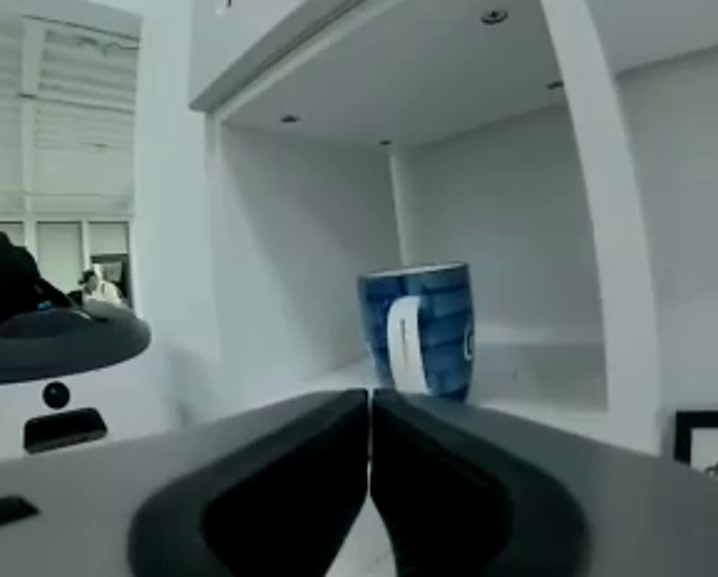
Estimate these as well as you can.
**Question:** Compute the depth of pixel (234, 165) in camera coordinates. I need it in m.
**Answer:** About 0.295 metres.

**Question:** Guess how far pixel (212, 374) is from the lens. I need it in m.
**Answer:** It's 0.975 metres away.

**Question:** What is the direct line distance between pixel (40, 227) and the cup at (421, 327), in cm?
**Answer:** I get 642.9 centimetres.

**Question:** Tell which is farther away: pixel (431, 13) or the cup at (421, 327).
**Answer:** The cup at (421, 327) lies farther out.

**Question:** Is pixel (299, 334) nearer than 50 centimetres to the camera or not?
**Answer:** yes

